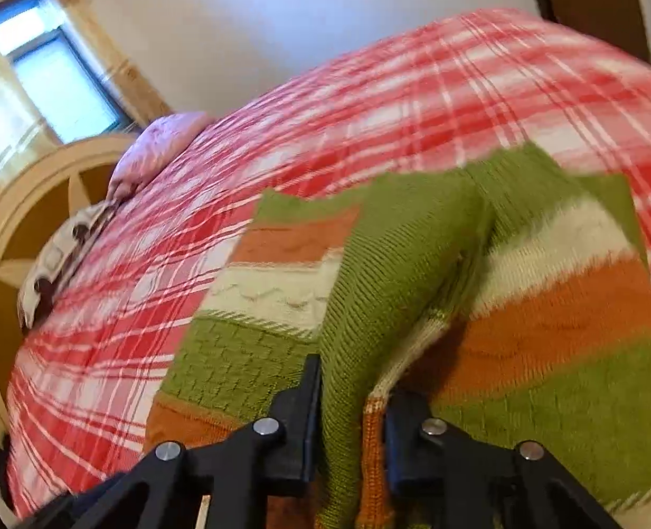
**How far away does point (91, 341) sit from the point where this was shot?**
around 40.7 cm

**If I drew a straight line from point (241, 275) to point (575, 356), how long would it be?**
around 17.1 cm

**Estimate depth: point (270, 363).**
around 13.4 cm

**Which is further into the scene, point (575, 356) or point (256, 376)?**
point (256, 376)

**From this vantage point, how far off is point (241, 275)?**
around 18.7 cm

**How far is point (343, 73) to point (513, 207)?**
around 71.2 cm

